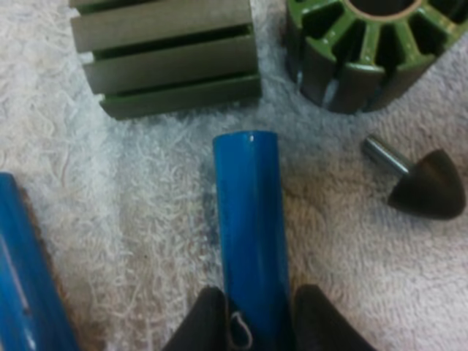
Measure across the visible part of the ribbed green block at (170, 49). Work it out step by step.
True size: about 3.8 cm
Endpoints: (93, 59), (254, 40)
Size in pixels = sqrt((254 - 93)^2 + (59 - 40)^2) = 162 px
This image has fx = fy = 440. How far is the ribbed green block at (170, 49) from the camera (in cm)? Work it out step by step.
Distance = focal length * true size / size in pixels = 440 * 3.8 / 162 = 10.3 cm
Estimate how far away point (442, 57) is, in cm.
12.9
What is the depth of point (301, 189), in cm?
13.0
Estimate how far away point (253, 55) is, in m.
0.104
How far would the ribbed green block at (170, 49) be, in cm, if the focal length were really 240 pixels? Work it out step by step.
Distance = focal length * true size / size in pixels = 240 * 3.8 / 162 = 5.6 cm
